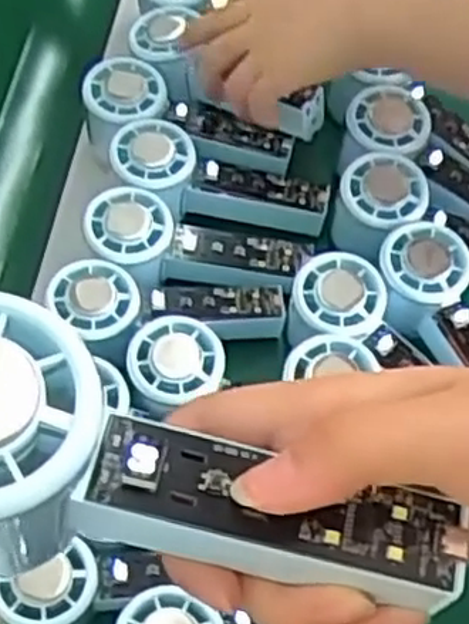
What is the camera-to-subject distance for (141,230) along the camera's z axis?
583 mm

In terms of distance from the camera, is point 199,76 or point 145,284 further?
point 199,76

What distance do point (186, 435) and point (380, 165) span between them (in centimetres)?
41.4

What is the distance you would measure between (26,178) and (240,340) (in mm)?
210

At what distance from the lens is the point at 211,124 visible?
656 mm

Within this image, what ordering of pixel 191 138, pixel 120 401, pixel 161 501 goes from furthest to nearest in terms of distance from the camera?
pixel 191 138 → pixel 120 401 → pixel 161 501

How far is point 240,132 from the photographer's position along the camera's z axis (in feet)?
2.14

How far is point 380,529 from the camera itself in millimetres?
221

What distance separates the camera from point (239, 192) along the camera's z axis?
0.62m

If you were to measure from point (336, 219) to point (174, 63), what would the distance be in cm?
15.8

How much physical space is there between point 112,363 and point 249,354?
0.316ft

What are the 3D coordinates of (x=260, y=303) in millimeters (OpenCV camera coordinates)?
(17, -5, 590)

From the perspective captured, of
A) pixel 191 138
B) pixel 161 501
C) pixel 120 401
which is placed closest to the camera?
pixel 161 501

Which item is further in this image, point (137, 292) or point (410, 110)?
point (410, 110)

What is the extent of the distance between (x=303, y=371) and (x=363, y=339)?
0.139ft

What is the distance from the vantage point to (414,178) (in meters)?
0.61

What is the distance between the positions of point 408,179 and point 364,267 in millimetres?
76

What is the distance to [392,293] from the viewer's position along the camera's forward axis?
1.865ft

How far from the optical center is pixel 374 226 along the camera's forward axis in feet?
1.95

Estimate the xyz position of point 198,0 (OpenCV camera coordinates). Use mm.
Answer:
(-27, -225, 690)

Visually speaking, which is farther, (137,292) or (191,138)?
(191,138)

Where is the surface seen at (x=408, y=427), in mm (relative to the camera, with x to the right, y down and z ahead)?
(40, 26, 206)

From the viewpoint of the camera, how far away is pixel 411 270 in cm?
57.0
